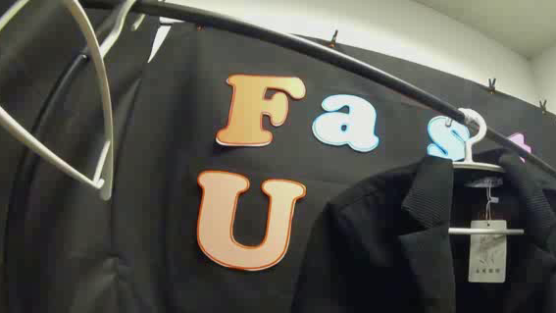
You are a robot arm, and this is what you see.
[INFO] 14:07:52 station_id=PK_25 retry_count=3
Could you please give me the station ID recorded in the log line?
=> PK_25
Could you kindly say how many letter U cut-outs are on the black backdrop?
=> Just one.
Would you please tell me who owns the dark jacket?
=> Sorry, the photo can't show that.
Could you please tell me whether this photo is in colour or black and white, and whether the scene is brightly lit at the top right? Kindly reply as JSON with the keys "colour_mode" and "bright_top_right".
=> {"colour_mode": "colour", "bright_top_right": true}
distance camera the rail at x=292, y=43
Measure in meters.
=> 0.310 meters
